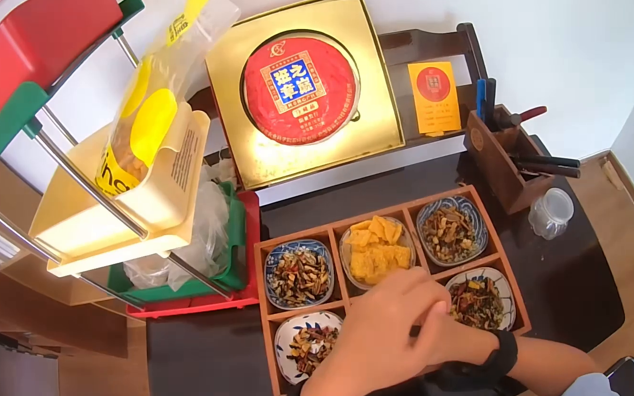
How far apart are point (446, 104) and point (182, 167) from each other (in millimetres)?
458

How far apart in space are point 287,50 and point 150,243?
34.2 cm

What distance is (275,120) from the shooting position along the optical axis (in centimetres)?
45.2

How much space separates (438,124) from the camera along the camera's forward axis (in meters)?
0.50

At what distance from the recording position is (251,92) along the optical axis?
1.436 feet

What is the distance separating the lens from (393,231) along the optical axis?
37.1cm

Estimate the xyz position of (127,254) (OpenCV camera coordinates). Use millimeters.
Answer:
(-198, 56, 256)

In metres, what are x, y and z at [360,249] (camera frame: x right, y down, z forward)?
(0.054, 0.064, 0.357)

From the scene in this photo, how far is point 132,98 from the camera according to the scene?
0.747 ft

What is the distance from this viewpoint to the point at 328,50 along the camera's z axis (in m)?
0.43

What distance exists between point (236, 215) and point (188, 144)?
14.0 centimetres

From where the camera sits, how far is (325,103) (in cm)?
44.4

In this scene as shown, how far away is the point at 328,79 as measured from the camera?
17.05 inches

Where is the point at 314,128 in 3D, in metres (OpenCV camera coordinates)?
(-0.004, -0.110, 0.458)

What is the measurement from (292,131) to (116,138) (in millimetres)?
276

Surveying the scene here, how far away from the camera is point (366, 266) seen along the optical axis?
346 mm
